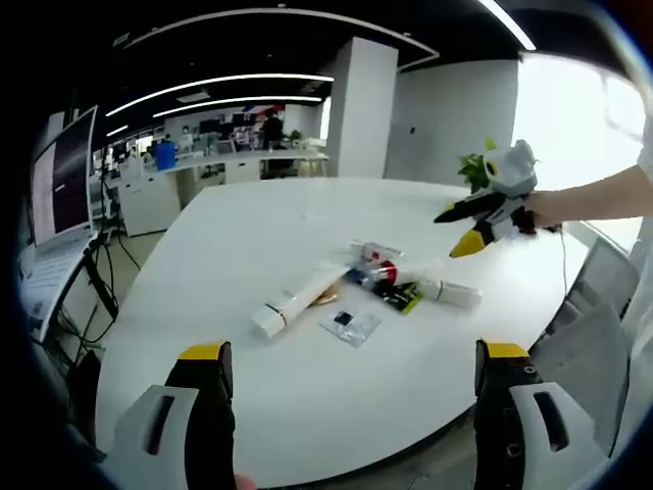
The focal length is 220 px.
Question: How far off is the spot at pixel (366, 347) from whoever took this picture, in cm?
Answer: about 26.2 cm

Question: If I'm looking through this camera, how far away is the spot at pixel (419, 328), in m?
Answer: about 0.296 m

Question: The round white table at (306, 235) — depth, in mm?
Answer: about 521 mm

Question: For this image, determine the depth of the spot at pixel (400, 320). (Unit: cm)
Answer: about 31.0 cm

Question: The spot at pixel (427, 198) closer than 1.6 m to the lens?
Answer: yes

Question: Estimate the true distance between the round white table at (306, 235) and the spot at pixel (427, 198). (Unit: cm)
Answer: about 72.2 cm

